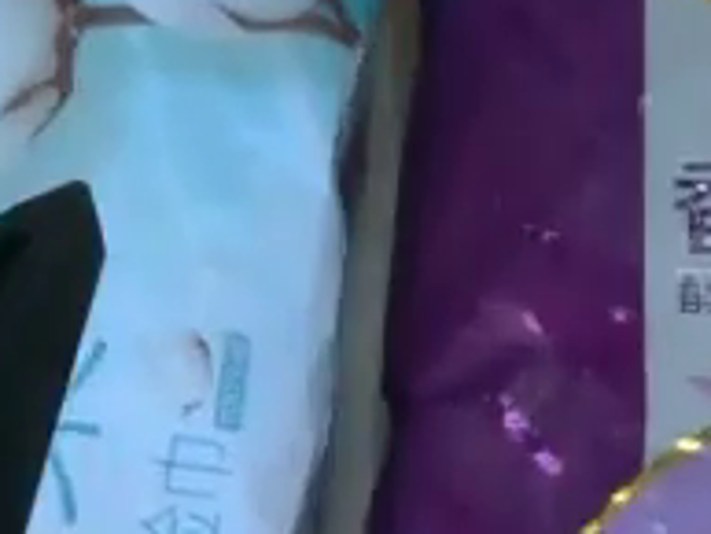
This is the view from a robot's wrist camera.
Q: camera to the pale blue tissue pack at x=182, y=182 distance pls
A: The pale blue tissue pack at x=182, y=182 appears at a camera distance of 19.0 centimetres.
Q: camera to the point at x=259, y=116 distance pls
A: The point at x=259, y=116 appears at a camera distance of 19.4 centimetres.
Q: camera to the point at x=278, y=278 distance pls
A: The point at x=278, y=278 appears at a camera distance of 18.6 centimetres.
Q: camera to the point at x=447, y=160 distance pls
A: The point at x=447, y=160 appears at a camera distance of 20.7 centimetres.
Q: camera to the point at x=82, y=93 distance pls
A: The point at x=82, y=93 appears at a camera distance of 19.5 centimetres.
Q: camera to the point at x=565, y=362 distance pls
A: The point at x=565, y=362 appears at a camera distance of 19.1 centimetres.
